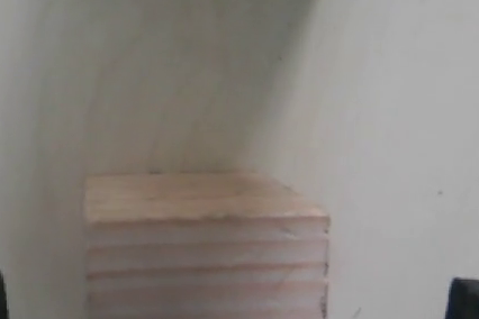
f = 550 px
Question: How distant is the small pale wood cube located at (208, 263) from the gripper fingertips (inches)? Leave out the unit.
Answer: 0.7

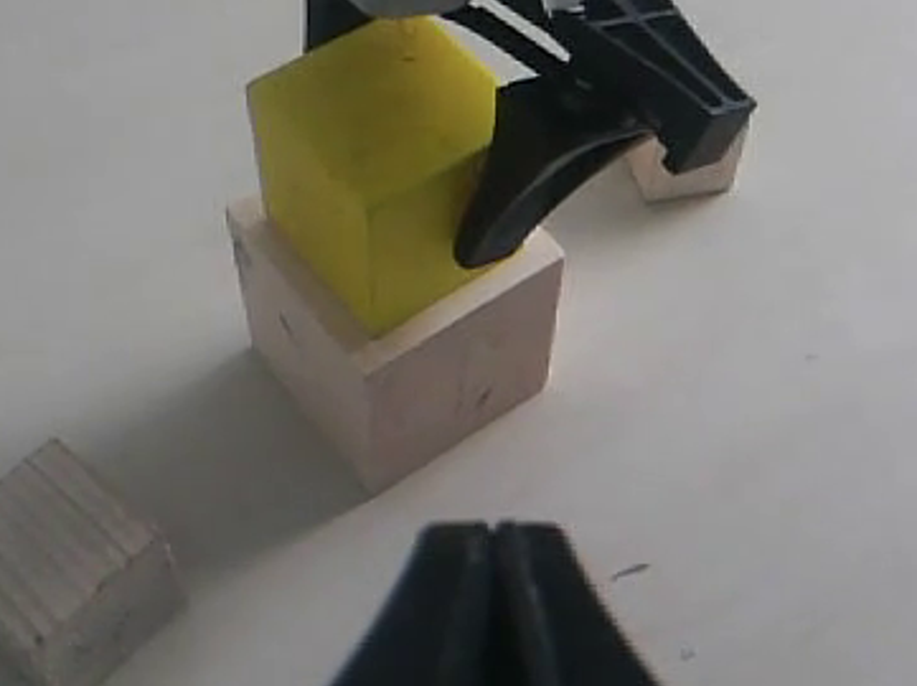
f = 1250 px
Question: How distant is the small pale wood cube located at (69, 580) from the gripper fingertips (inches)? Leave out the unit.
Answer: 10.6

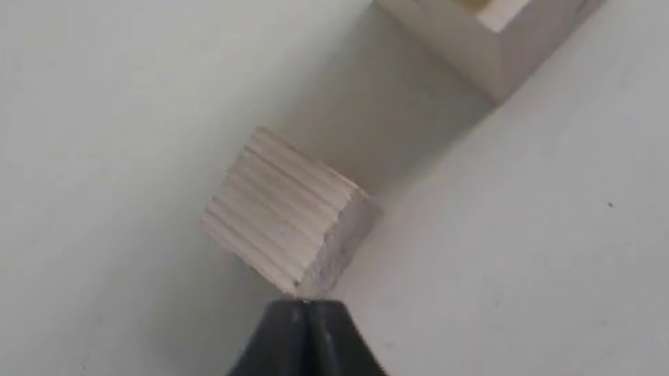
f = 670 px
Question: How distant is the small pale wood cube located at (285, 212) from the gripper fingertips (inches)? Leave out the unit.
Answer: 5.6

